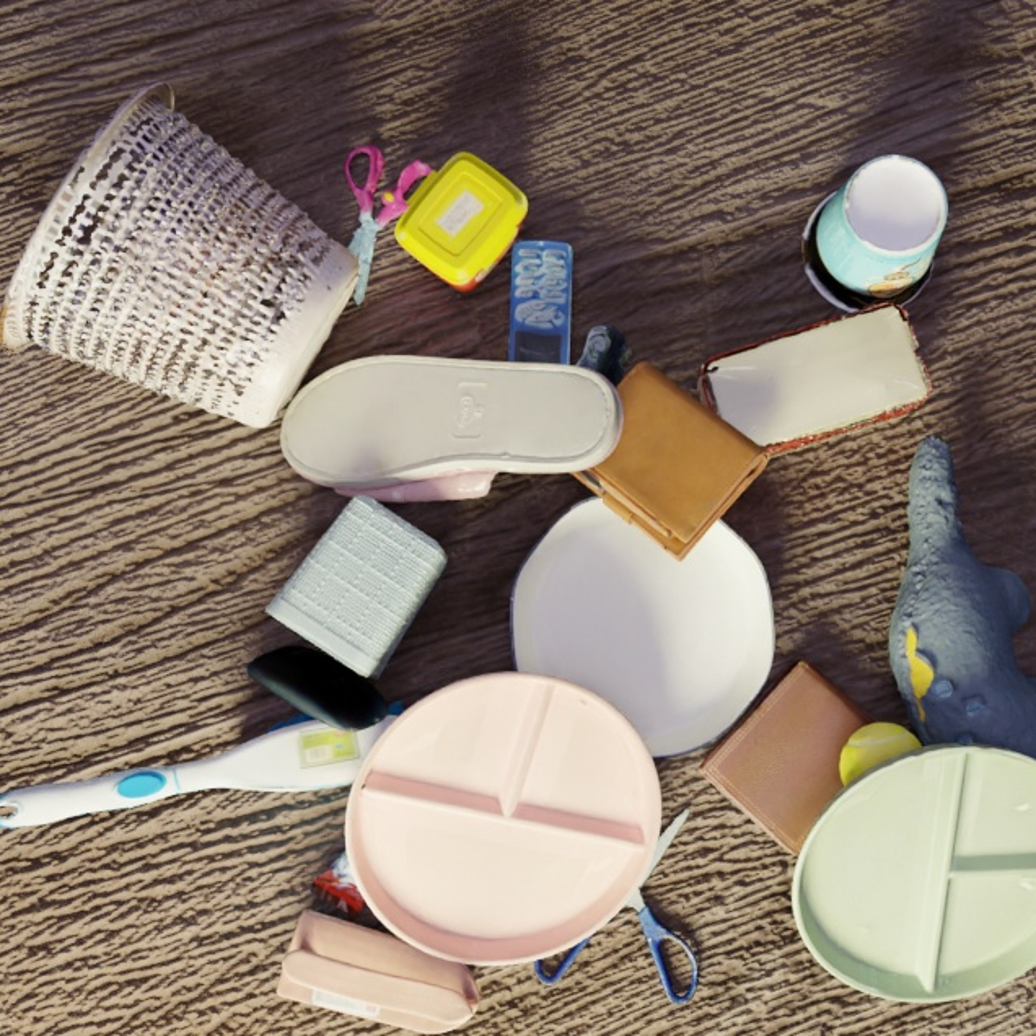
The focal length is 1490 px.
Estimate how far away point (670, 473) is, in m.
1.114
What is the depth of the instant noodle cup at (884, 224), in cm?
116.1
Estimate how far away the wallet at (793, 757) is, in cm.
115.1
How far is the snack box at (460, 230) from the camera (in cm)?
117.1
